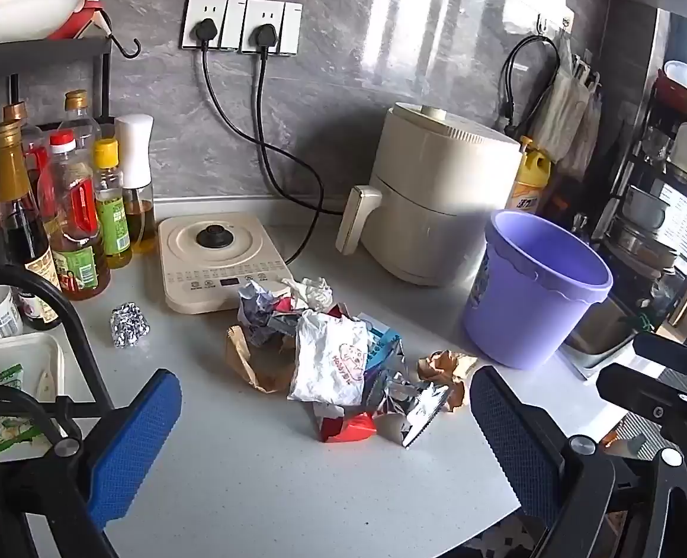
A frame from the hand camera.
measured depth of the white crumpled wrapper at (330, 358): 0.356 m
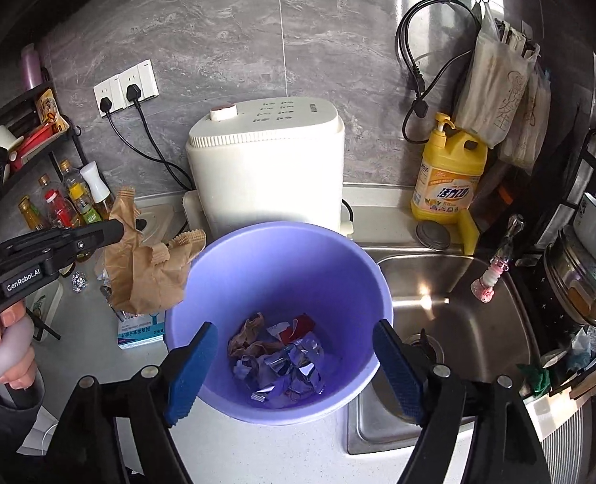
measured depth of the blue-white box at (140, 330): 0.311 m
